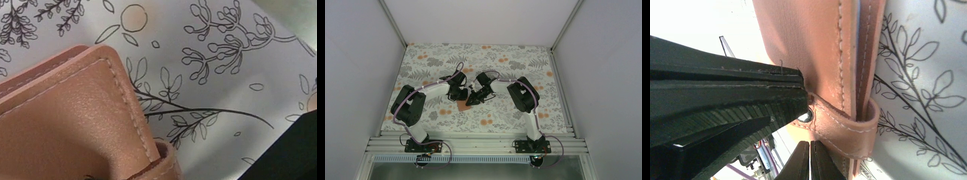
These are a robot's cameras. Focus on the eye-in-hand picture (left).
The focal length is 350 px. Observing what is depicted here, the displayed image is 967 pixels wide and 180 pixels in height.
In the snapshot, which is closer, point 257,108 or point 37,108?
point 37,108

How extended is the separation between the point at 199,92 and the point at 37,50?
6.0 cm

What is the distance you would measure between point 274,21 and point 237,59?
0.065 ft

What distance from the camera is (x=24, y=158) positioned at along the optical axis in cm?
8.5

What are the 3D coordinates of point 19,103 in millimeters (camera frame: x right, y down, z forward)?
(-34, 4, 81)

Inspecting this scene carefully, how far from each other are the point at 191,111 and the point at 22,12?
69 mm

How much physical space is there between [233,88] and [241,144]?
2.5cm

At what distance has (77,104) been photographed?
8.8 centimetres

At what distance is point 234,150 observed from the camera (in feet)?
0.474

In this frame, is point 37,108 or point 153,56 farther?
point 153,56

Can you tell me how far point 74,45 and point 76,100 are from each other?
22mm

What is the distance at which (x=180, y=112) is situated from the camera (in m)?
0.127

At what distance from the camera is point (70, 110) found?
87 millimetres

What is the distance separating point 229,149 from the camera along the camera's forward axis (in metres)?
0.143

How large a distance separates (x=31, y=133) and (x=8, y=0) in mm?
37

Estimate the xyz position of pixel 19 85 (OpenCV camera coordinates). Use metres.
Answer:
(-0.040, -0.001, 0.093)

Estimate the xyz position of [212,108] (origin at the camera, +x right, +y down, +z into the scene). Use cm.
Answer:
(1.9, 0.7, 13.3)

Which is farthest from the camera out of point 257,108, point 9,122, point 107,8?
point 257,108

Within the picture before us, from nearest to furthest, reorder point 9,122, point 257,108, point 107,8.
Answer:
point 9,122
point 107,8
point 257,108

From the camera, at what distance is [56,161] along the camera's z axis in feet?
0.292

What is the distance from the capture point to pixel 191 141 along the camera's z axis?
0.437 feet

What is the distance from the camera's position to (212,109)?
0.437ft

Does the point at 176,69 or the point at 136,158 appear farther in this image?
the point at 176,69
